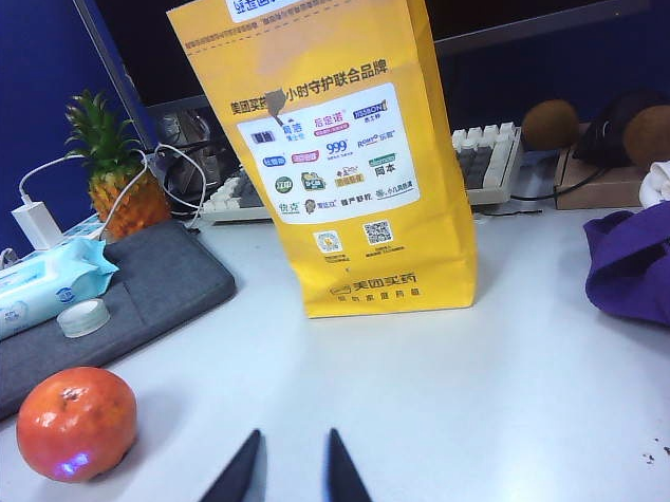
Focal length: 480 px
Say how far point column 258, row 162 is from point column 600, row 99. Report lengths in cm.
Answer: approx. 45.5 cm
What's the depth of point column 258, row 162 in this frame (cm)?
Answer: approx. 35.6 cm
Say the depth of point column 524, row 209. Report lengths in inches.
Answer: approx. 20.0 in
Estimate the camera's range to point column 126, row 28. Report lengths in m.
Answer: approx. 0.627 m
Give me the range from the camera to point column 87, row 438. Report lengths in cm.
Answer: approx. 32.0 cm
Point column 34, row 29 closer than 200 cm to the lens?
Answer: yes
